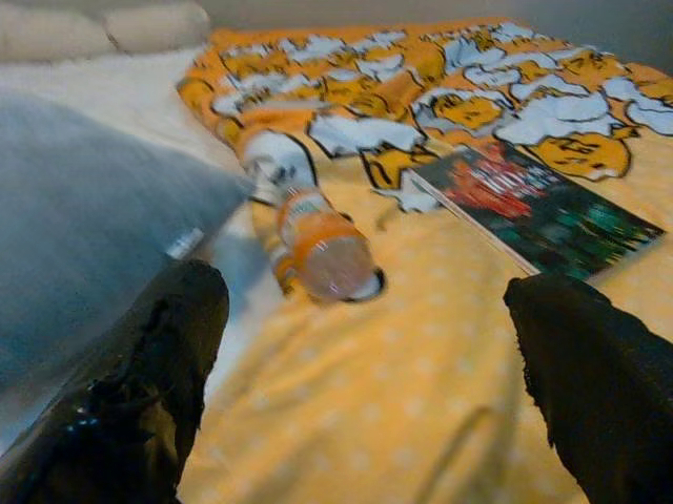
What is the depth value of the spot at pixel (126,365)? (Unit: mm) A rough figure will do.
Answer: ~63 millimetres
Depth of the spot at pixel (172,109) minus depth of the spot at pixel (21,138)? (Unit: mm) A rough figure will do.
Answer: ~467 millimetres
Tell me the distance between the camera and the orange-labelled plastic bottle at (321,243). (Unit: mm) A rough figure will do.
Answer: ~302 millimetres
